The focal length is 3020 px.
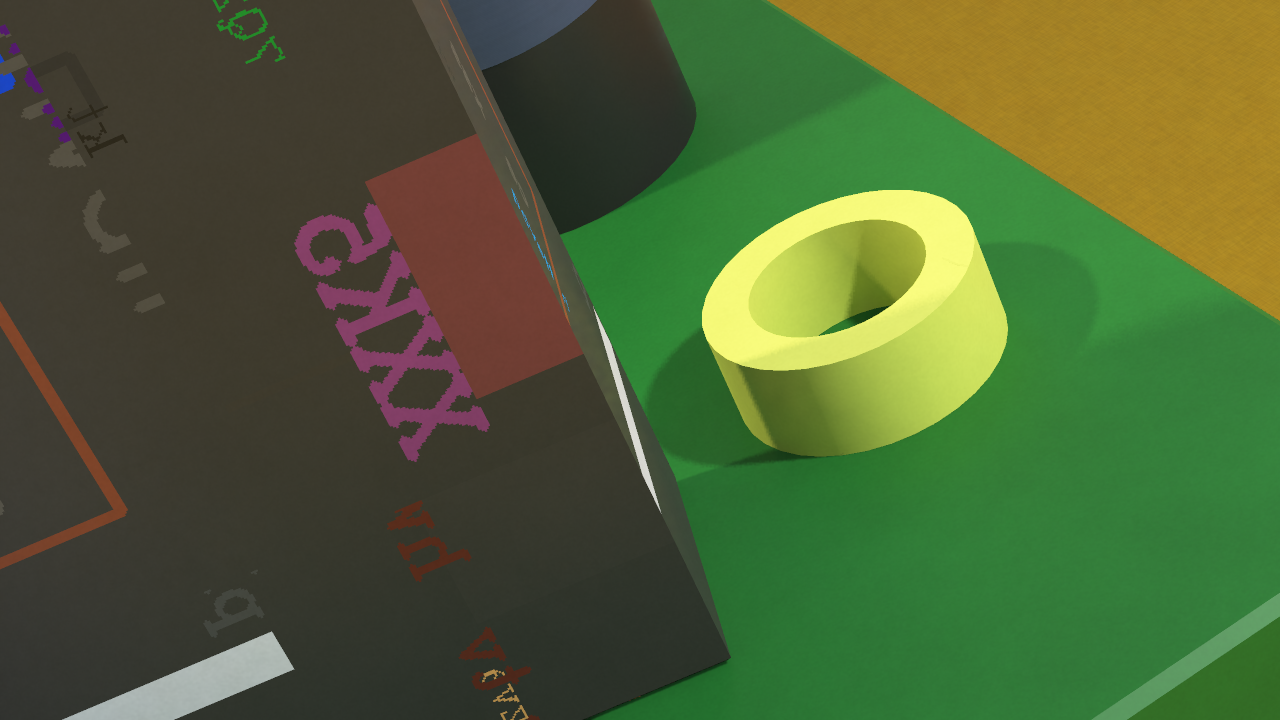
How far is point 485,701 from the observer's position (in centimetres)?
47.1

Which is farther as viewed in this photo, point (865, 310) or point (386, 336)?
point (865, 310)

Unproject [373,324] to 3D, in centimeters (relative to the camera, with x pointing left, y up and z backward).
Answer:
(3.8, 0.5, -43.3)

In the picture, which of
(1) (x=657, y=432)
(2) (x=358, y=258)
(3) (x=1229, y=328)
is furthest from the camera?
(1) (x=657, y=432)

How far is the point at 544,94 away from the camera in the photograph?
58.2cm

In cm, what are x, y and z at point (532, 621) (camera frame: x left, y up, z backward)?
(1.7, -4.0, -46.5)

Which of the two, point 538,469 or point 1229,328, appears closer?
point 538,469

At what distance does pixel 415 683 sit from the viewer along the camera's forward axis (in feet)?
1.53

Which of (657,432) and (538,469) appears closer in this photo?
(538,469)

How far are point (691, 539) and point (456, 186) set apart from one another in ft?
0.32

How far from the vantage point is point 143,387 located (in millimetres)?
432

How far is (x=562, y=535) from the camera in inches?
18.01

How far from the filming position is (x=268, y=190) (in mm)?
419

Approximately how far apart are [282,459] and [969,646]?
0.11m

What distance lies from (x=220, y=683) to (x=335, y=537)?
3.1 cm

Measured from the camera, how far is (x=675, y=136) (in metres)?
0.60

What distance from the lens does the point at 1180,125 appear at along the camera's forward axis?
1900 mm

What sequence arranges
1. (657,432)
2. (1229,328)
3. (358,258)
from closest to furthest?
(358,258), (1229,328), (657,432)

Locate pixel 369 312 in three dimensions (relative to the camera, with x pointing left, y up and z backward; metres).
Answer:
(0.039, 0.007, -0.432)

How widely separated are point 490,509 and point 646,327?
0.11 meters

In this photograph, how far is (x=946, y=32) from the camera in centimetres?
210.0

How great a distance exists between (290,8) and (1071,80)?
1624mm

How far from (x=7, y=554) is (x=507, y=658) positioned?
0.257 ft
